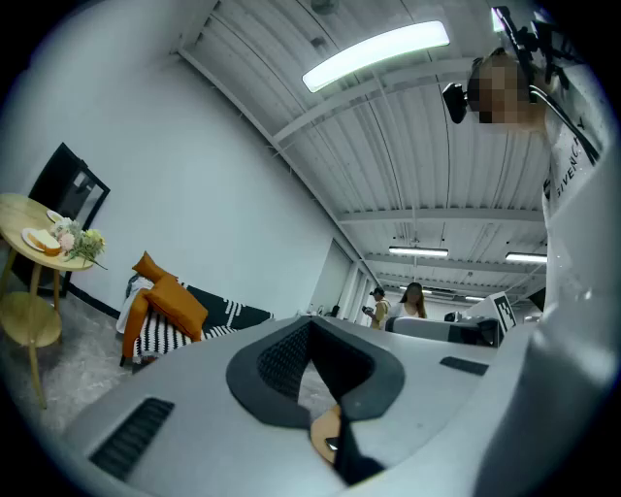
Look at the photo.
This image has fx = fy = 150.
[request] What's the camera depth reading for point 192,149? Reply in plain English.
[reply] About 1.18 m.
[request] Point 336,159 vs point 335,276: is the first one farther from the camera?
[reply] no
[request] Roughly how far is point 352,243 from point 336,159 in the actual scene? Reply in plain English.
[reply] Looks like 2.17 m.
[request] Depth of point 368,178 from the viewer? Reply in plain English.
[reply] That's 2.01 m.
